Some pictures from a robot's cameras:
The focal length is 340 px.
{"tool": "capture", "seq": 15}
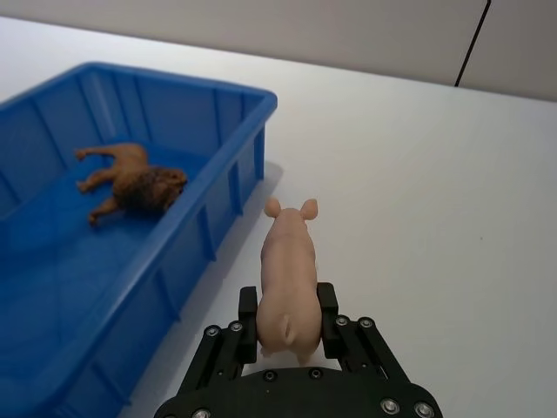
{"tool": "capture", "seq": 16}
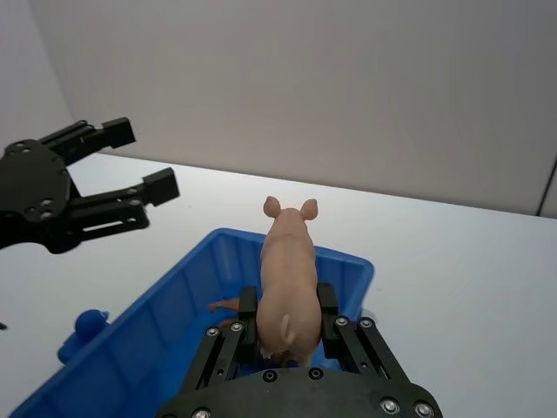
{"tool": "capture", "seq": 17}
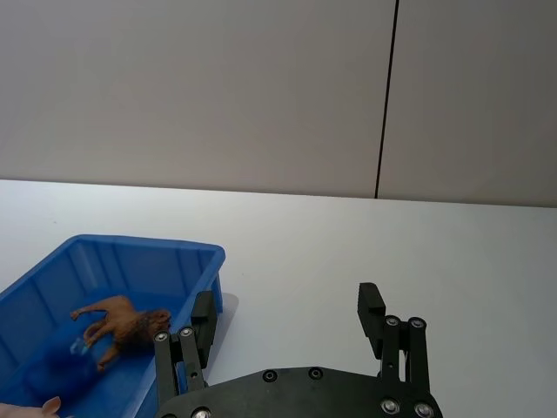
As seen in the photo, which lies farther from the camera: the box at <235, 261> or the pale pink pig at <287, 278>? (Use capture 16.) The box
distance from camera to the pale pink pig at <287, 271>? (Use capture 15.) 16.0 cm
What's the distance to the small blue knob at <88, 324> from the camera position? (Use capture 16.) 33.0 cm
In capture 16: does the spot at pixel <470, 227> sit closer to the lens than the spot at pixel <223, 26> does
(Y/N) Y
